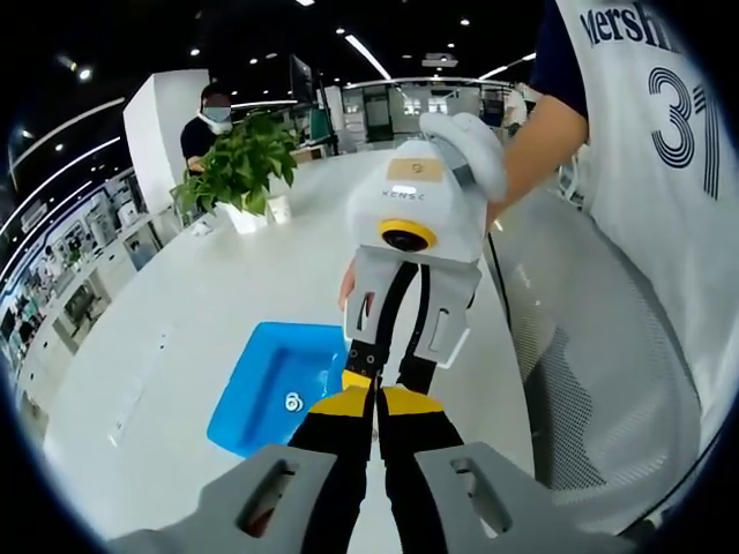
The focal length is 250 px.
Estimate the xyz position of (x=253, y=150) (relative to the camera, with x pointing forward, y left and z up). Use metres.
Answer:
(0.503, 0.306, 0.326)

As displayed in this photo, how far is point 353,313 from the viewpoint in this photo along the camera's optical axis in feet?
0.54

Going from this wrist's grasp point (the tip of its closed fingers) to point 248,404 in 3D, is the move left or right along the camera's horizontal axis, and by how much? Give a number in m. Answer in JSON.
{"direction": "left", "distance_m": 0.152}

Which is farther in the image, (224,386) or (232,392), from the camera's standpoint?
(224,386)

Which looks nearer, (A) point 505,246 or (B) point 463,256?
(B) point 463,256

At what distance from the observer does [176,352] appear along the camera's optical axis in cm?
31.6

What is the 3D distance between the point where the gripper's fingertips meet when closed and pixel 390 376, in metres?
0.16

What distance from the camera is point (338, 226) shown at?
602mm

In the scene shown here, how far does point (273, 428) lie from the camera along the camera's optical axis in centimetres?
22.0

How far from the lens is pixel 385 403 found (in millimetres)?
98

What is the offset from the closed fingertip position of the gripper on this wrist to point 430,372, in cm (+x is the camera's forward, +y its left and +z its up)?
(2.6, -3.1, 0.1)

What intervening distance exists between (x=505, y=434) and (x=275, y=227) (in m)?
0.71

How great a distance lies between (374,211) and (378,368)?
98 mm

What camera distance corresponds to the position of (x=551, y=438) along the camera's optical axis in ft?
0.54

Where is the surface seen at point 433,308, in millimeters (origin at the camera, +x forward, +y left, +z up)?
(148, -37, -18)

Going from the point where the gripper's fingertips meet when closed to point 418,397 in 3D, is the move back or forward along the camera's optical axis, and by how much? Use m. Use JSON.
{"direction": "back", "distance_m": 0.018}

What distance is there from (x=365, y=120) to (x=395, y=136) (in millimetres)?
851

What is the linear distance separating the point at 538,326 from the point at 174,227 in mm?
3214

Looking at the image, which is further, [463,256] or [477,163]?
[463,256]

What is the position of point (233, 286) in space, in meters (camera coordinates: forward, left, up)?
(0.453, 0.294, -0.016)

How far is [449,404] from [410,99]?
6301 millimetres

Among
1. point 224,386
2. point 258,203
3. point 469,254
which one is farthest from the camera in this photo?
point 258,203

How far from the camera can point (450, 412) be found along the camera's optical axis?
22.0cm

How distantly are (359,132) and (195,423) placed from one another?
6.33 metres

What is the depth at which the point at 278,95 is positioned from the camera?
3857 millimetres

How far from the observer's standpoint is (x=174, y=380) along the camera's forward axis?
27.0 cm

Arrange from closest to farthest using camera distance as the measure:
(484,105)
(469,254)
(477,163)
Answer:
(477,163)
(469,254)
(484,105)
